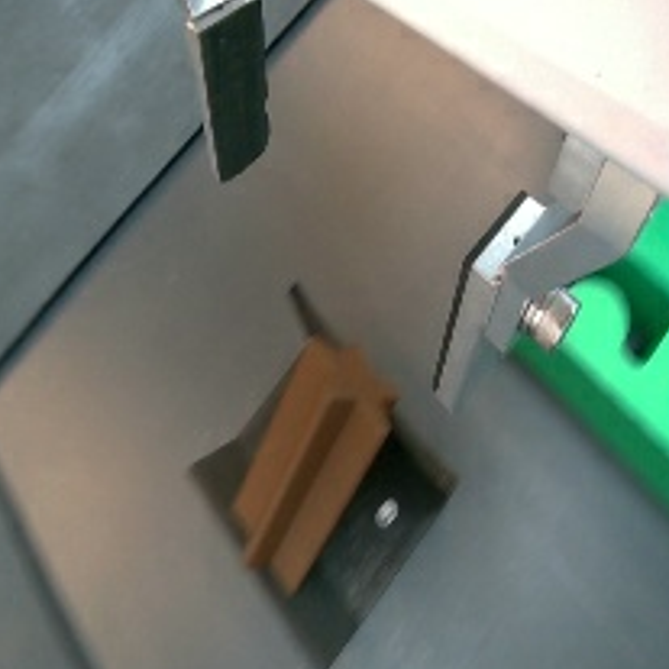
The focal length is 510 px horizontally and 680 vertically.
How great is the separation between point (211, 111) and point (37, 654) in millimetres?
298

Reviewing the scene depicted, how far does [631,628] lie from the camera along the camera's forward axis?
0.29 metres

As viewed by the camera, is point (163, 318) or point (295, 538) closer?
point (295, 538)

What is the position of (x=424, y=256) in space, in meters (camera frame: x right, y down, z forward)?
(0.064, -0.041, 0.360)

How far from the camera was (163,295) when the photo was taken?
1.251 ft

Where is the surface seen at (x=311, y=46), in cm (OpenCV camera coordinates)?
(-1.9, -17.9, 42.0)

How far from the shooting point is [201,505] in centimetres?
33.7

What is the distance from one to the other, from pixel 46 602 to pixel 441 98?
39.2 centimetres

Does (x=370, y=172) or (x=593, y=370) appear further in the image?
(x=370, y=172)

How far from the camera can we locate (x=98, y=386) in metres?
0.37

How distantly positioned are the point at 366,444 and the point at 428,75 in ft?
0.82

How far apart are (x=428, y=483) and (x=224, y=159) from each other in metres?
0.21

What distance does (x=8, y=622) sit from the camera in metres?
0.31

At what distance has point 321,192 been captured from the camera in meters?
0.39

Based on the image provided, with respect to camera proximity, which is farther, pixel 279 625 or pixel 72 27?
pixel 72 27

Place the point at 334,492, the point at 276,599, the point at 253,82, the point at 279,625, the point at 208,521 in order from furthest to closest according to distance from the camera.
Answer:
the point at 208,521, the point at 279,625, the point at 276,599, the point at 334,492, the point at 253,82

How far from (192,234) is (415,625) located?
264 millimetres

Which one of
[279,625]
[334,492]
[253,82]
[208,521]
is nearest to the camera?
[253,82]

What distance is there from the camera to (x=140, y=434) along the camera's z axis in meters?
0.36

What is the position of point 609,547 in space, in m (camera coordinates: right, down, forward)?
(0.161, 0.094, 0.299)

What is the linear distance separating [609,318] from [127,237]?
34.2 centimetres

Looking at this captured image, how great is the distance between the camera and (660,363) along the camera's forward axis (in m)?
0.27

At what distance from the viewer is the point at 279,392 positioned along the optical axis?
1.123 ft
